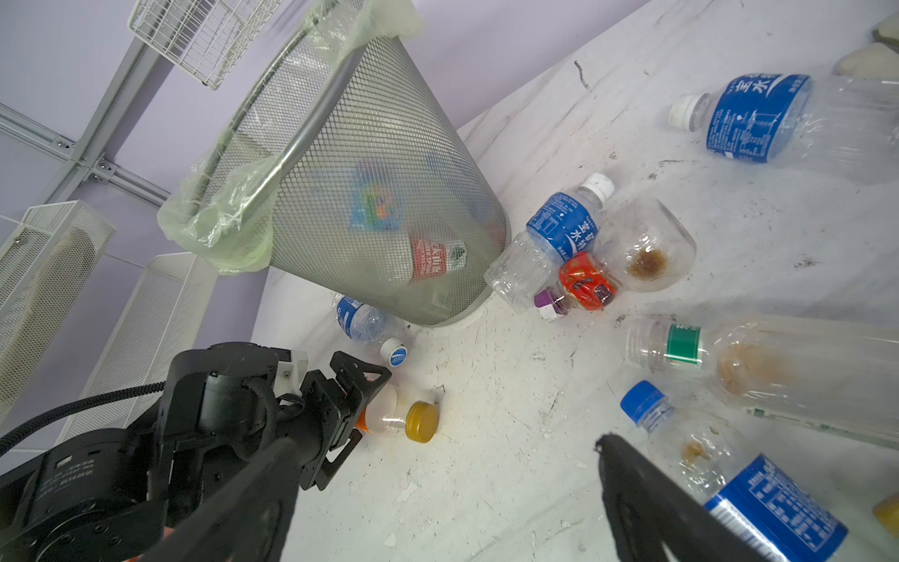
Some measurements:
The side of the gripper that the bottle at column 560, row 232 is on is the right.
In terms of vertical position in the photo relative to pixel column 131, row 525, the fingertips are further up.
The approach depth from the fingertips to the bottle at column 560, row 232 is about 24.0 cm.
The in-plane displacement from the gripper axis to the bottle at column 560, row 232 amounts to 12.0 cm right and 2.4 cm down.
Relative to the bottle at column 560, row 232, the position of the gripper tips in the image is lower.
